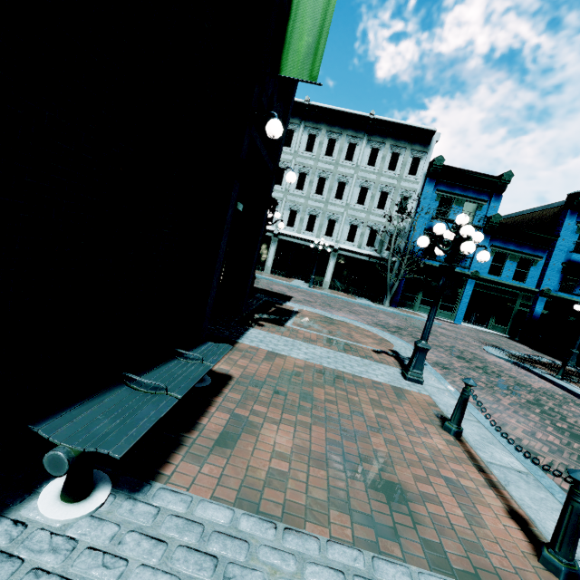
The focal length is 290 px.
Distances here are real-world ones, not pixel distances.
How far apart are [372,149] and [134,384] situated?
24.4 metres

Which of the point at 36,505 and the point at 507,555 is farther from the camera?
the point at 507,555

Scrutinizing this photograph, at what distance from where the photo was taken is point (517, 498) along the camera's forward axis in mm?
3268

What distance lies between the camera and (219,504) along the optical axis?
2.28 meters

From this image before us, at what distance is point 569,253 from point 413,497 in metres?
27.2

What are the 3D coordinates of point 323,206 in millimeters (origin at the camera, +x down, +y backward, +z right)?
(-6698, -23172, 2643)

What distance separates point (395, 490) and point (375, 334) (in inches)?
326

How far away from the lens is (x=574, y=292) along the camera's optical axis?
70.9 feet

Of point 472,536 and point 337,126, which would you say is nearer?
point 472,536

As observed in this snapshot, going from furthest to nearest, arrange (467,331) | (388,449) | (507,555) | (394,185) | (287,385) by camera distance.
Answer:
(394,185), (467,331), (287,385), (388,449), (507,555)

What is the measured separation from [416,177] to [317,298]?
13219 mm

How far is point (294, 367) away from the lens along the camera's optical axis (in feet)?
18.0

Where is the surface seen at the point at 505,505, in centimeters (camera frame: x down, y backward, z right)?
(234, -315, 234)

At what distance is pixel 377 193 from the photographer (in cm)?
2278

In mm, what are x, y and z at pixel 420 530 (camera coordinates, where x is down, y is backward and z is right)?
(2111, -2545, 1149)

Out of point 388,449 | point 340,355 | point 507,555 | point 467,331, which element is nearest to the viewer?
point 507,555

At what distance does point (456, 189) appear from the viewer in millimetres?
21766

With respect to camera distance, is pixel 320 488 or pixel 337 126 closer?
pixel 320 488

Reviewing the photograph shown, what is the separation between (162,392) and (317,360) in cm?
399

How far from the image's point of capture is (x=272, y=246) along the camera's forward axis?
24.0 meters

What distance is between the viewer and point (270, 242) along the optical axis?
24000 millimetres

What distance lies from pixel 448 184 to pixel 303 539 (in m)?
24.9

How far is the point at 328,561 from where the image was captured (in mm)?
2057
